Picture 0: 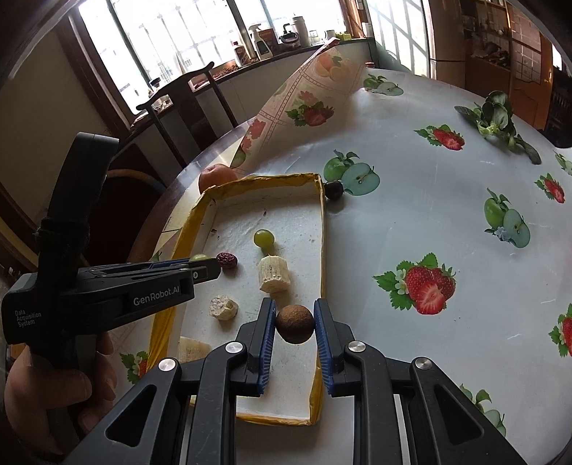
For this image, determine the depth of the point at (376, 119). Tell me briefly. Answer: Maybe 34.7 cm.
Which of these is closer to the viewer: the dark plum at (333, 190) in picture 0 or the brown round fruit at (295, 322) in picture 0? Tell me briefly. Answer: The brown round fruit is in front.
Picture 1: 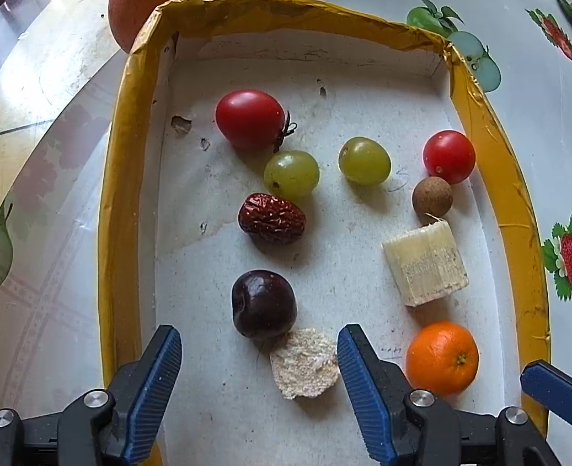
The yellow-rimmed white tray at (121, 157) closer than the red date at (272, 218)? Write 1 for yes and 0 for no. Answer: 1
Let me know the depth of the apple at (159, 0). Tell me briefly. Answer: About 14.5 cm from the camera.
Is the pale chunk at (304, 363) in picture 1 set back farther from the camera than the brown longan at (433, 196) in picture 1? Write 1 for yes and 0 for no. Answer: 0
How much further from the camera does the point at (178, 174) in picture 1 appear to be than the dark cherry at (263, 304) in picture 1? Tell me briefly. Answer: I'd say 3.3 cm.
